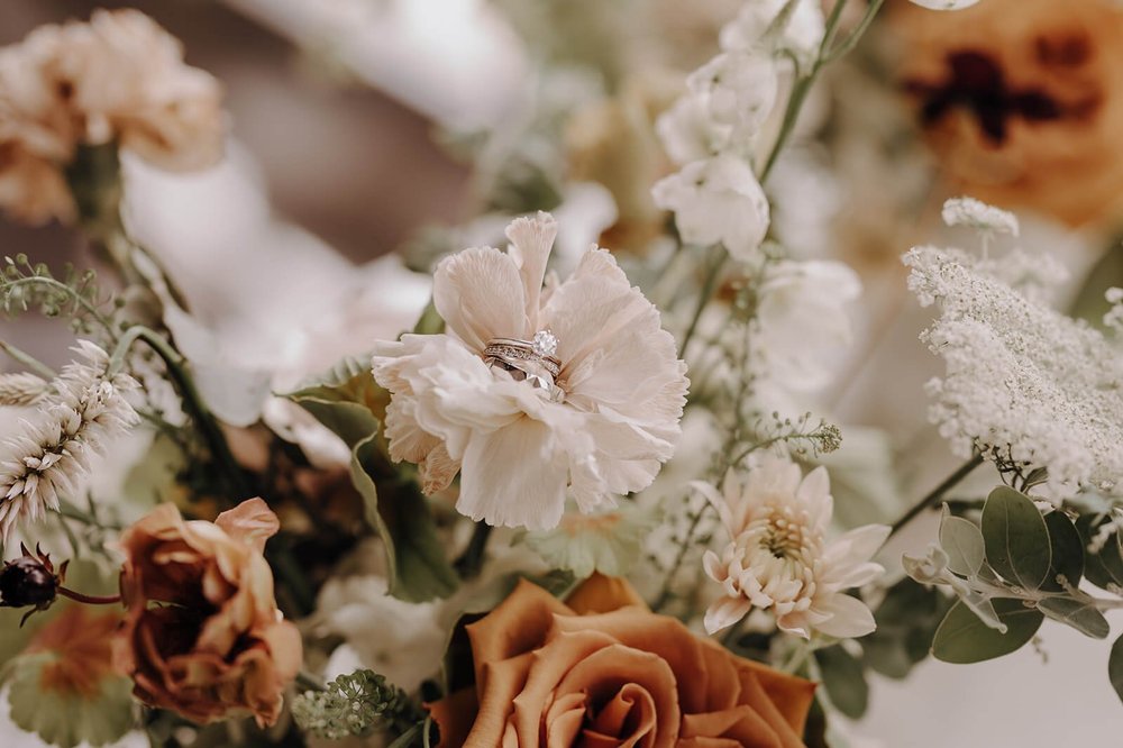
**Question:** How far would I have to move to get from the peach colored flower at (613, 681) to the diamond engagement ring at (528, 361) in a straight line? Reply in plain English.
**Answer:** A straight line from the peach colored flower at (613, 681) to the diamond engagement ring at (528, 361) would be 8.1 centimeters long.

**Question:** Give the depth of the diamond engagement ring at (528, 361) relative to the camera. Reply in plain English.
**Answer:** The diamond engagement ring at (528, 361) lies at roughly 27.1 centimeters from the camera.

